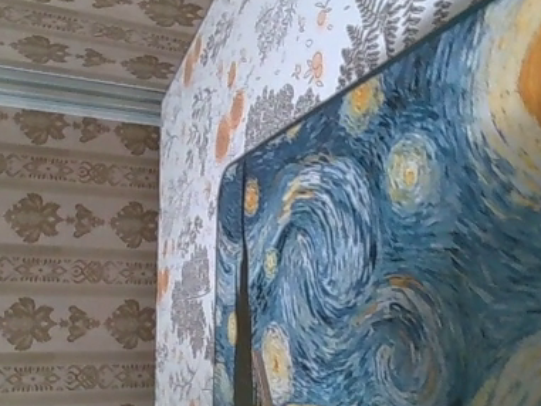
how much further is the surface at <2, 57> than the key at <261, 385> from the cam
Answer in cm. Roughly is fine.
Roughly 57 centimetres.
Between the box lid at <457, 254> and the key at <261, 385>, what's the distance, in cm? Roughly is fine.
Roughly 8 centimetres.
How far are the surface at <297, 213> and the surface at <517, 283> from each other, in cm? Roughly is fine.
Roughly 8 centimetres.
How far is the surface at <54, 66> from me, looking through this camera, in cm? Roughly is fine.
Roughly 76 centimetres.
Checking: how far is the surface at <2, 57> from the surface at <63, 395>, in cm? Roughly is fine.
Roughly 45 centimetres.
What's the distance from my viewpoint to the surface at <63, 395>, in cm? Roughly is fine.
Roughly 72 centimetres.
